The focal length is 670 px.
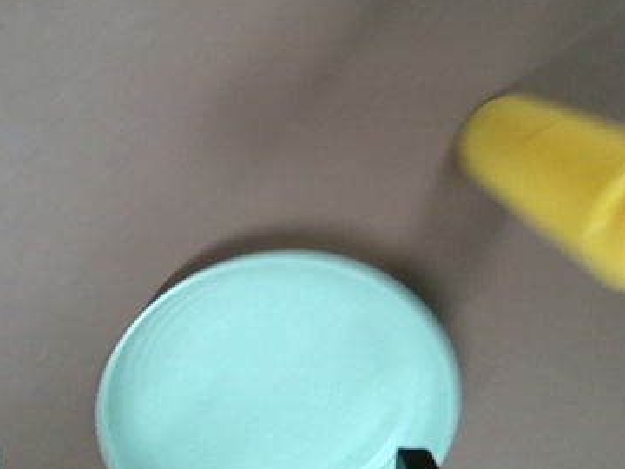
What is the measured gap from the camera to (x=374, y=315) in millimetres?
375

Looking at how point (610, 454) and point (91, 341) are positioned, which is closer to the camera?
point (91, 341)

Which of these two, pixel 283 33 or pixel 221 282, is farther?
pixel 221 282

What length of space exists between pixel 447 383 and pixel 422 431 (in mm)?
38

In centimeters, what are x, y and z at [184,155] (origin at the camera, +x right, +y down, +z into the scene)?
(-6.6, -4.1, 34.0)

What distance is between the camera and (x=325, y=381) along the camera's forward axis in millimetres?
391

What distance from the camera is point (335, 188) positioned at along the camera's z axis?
1.171 feet

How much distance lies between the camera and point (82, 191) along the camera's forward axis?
1.117ft

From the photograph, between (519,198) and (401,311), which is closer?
(519,198)

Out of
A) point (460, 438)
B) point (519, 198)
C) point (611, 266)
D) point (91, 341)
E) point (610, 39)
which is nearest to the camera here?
point (611, 266)

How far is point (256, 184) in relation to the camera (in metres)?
0.351

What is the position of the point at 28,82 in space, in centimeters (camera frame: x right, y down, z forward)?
(-14.0, -7.5, 31.7)

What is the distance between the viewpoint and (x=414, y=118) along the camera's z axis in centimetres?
34.8

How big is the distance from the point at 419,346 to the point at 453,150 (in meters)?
0.109

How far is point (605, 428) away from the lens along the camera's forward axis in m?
0.437

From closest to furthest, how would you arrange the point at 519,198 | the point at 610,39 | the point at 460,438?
the point at 519,198 → the point at 610,39 → the point at 460,438

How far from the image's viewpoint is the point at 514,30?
0.338m

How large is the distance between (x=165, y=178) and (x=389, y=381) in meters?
0.172

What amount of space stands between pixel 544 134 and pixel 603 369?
0.641ft

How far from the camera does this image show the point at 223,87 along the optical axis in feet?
1.083

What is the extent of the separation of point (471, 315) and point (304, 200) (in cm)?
12.1

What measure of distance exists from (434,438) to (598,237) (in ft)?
0.659

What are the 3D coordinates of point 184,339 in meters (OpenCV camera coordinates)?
(-0.071, 0.058, 0.369)
